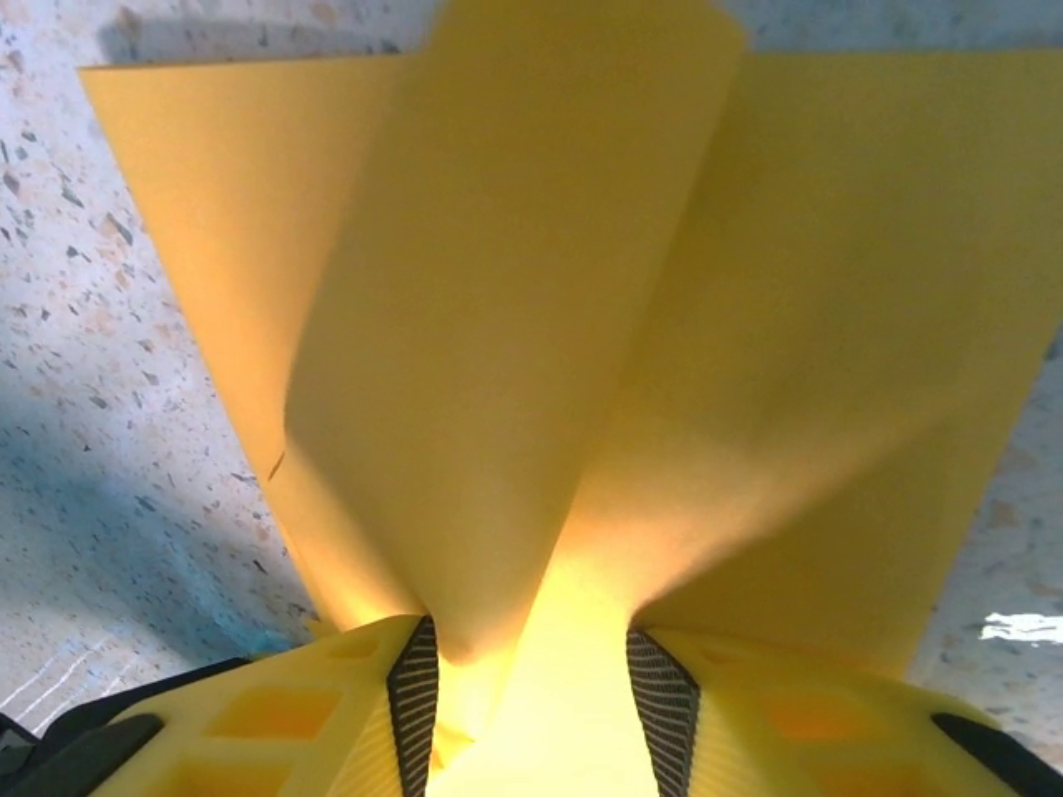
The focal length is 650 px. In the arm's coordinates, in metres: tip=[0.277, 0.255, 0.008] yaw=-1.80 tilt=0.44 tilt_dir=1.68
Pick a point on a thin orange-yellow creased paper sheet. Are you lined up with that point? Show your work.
Thin orange-yellow creased paper sheet: pixel (655, 324)
Where the gripper would land: (550, 633)
Offset right in the picture ≈ 0.011 m
Offset up in the picture ≈ 0.053 m
Picture right, in the arm's axes = (cos(yaw), sin(yaw)) = (cos(-1.80), sin(-1.80)) = (-0.227, -0.974)
Picture up, in the arm's axes = (-sin(yaw), cos(yaw)) = (0.974, -0.227)
Move = offset right × picture right + offset up × picture up = 0.011 × (-0.227, -0.974) + 0.053 × (0.974, -0.227) = (0.049, -0.023) m
New position = tip + move = (0.277, 0.255) + (0.049, -0.023) = (0.326, 0.232) m
Length of the move = √(0.049² + (-0.023)²) = 0.054 m
Lined up (within 0.02 m)? 0.054 ≥ 0.02, so no
